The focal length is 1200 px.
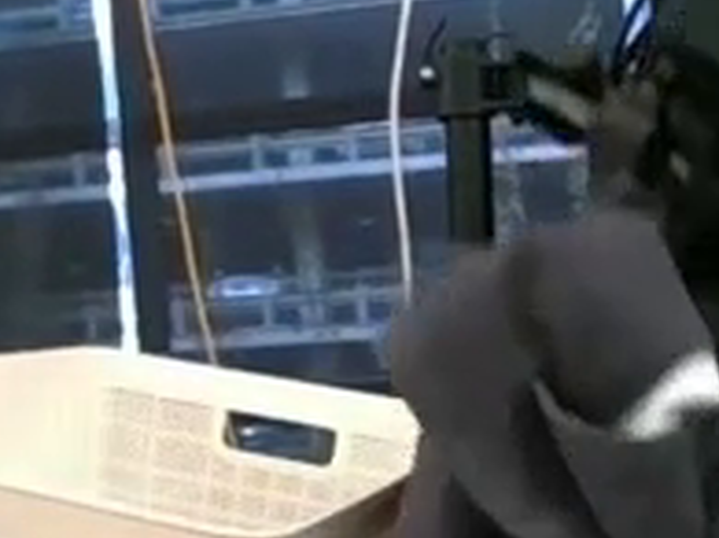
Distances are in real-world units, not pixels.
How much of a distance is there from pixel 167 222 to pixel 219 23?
0.479m

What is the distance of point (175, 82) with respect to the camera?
2919 millimetres

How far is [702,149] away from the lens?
17.61 inches

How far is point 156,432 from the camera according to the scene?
2.678ft

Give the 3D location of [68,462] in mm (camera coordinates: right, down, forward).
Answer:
(-191, 128, 781)

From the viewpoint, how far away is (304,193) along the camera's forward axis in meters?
2.862

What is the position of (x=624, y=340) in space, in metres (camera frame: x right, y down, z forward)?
(0.083, 0.023, 0.372)

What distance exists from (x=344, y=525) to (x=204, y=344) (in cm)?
246.1

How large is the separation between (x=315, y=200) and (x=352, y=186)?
3.71 inches

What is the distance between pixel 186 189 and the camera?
9.552 feet

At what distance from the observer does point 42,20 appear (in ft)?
9.714

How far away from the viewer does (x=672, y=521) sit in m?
0.370

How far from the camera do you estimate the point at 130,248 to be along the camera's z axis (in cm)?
292.9

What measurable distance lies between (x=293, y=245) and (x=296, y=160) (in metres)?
0.197

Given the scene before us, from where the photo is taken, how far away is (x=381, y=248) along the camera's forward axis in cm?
282.7

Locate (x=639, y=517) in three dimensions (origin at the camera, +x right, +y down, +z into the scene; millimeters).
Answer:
(89, 79, 370)

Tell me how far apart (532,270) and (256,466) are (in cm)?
43.0
